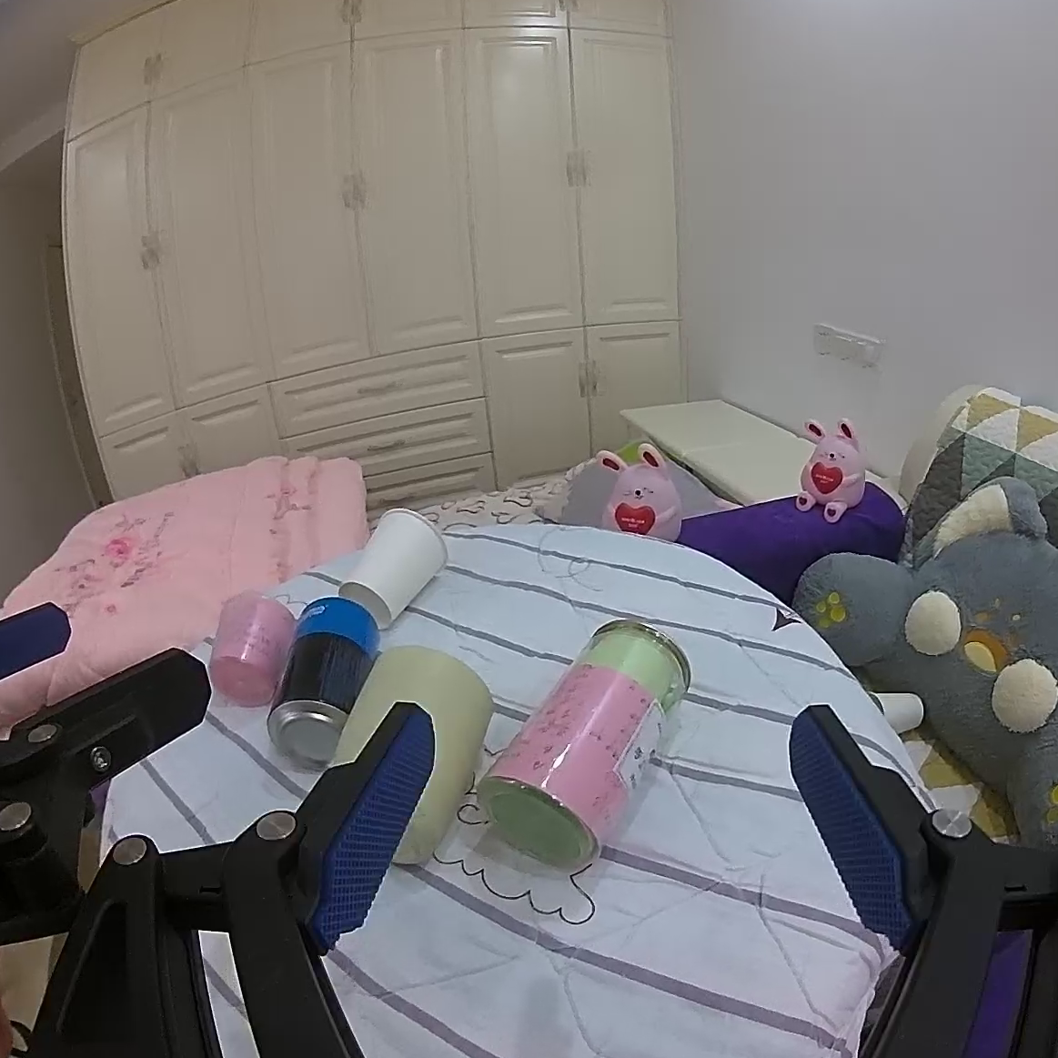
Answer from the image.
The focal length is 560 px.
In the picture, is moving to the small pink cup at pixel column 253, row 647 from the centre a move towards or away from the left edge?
towards
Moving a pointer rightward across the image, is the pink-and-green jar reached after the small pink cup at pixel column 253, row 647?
yes
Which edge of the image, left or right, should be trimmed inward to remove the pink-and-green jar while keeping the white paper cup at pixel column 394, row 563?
right
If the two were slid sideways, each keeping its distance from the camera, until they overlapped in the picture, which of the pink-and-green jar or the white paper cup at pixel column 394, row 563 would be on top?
the pink-and-green jar
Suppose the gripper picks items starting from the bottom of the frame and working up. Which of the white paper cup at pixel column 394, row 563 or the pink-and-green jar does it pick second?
the white paper cup
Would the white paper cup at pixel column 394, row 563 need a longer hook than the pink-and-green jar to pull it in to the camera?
yes
